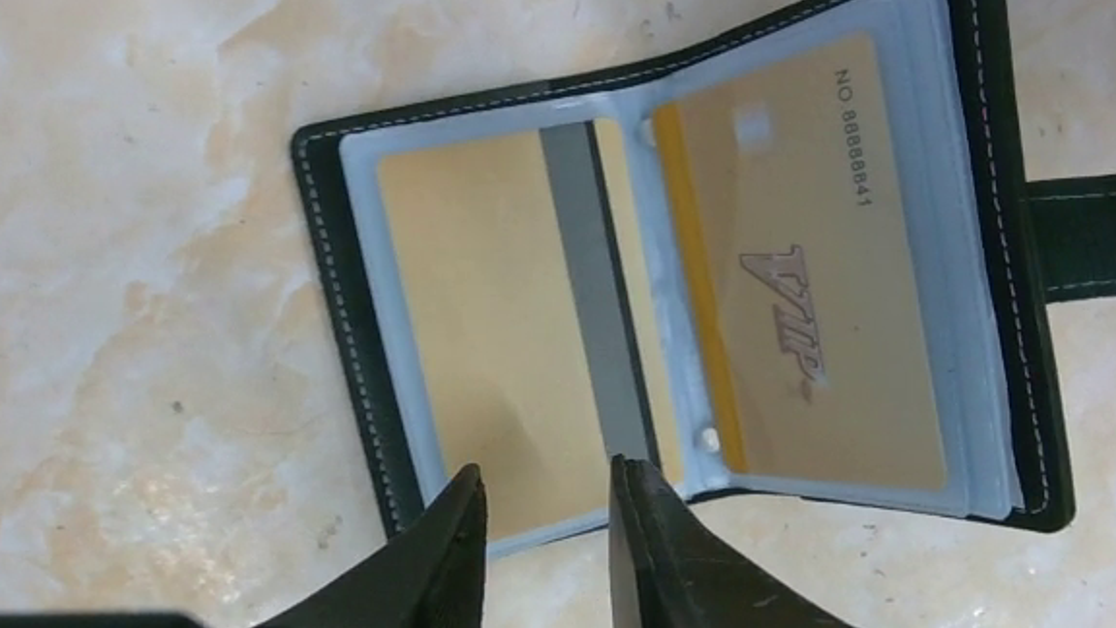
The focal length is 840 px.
the gold card seen at x=775, y=140 overall length	8.4 cm
Distance (the gold card seen at x=775, y=140, the card holder seen at x=615, y=289)	5.0 cm
the card holder z distance from camera	19.0 cm
